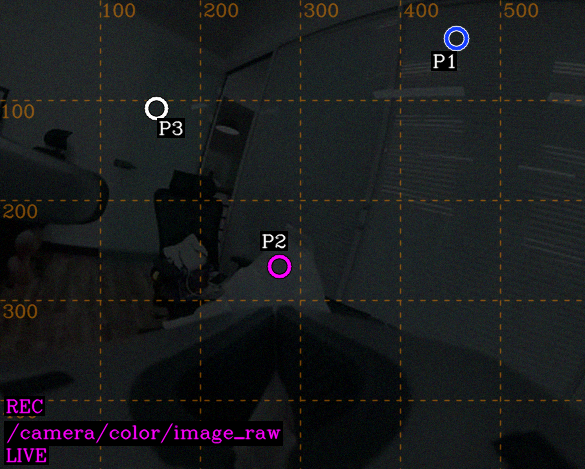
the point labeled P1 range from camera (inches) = 27.9
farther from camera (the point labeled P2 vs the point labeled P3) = point labeled P3
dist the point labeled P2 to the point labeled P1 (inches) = 52.4
